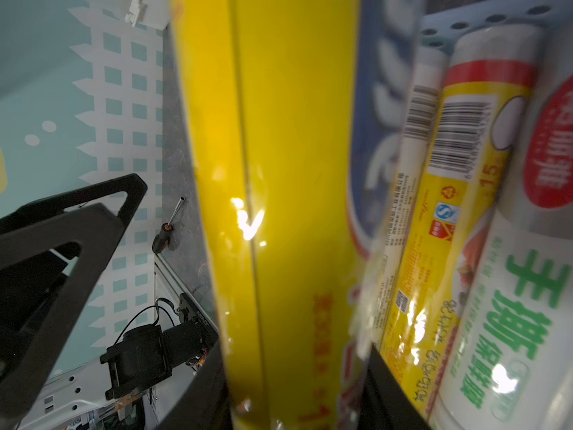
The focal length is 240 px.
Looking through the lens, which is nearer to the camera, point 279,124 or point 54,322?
point 279,124

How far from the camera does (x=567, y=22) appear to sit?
3.81 inches

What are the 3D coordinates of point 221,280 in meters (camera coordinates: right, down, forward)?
(-0.014, 0.013, 0.054)

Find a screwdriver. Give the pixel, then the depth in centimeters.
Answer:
(163, 238), 57.1 centimeters

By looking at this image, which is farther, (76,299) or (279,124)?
(76,299)

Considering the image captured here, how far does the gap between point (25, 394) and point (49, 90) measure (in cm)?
60.4

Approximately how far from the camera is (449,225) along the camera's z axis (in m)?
0.134

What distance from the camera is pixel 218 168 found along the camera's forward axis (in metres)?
0.046

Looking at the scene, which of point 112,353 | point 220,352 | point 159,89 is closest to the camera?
point 220,352

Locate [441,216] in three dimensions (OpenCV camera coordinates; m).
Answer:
(0.089, 0.001, 0.136)

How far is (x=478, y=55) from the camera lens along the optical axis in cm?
11.8

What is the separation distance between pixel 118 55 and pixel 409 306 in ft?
2.300

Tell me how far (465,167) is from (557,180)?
35 mm

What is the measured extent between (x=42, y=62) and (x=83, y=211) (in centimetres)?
58.8

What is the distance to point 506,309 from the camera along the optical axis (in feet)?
0.368

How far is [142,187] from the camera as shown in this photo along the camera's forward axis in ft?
0.666

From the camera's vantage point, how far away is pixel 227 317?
0.184 ft

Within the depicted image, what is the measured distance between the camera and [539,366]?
107 millimetres
